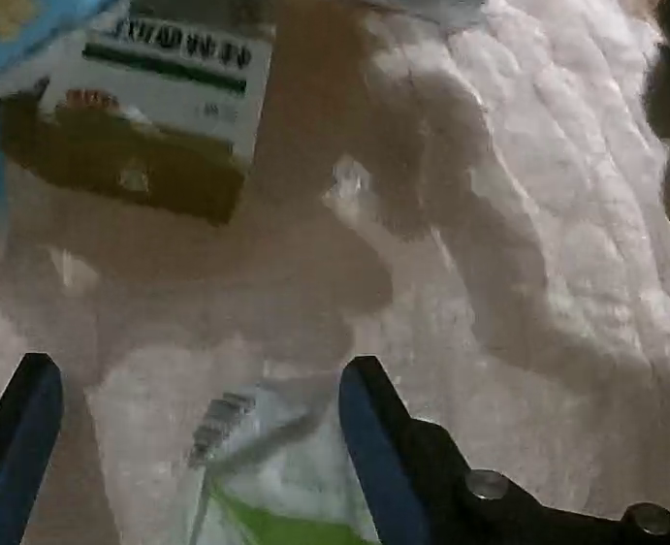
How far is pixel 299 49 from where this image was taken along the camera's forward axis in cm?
18.6

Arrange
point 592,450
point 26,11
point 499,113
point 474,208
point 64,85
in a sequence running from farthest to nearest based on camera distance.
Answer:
point 499,113
point 474,208
point 592,450
point 64,85
point 26,11

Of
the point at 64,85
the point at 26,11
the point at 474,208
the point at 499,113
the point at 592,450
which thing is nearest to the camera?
the point at 26,11

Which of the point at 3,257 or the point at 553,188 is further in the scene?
the point at 553,188

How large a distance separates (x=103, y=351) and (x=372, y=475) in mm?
65

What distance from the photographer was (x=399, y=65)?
0.20 m

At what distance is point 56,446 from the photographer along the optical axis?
0.11 meters

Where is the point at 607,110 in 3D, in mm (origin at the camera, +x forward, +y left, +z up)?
(229, -119, 64)

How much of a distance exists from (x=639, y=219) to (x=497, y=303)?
8.6 centimetres

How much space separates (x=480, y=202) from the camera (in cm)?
18.3

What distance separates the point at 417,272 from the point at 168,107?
0.08 metres

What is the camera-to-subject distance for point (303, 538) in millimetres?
123

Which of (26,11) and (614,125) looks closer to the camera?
(26,11)

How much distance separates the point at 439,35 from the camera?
0.21 meters

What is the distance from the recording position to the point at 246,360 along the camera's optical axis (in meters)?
0.14

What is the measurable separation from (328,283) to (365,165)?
41 mm

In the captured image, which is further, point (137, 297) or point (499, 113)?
point (499, 113)

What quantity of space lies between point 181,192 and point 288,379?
0.05 meters

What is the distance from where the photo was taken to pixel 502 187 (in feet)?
0.62

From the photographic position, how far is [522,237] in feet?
0.60

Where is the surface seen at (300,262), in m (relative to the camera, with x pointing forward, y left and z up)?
(0.152, 0.009, 0.003)

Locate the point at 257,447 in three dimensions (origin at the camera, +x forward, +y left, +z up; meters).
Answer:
(0.128, 0.016, -0.039)

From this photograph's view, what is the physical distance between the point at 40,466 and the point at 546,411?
130 mm
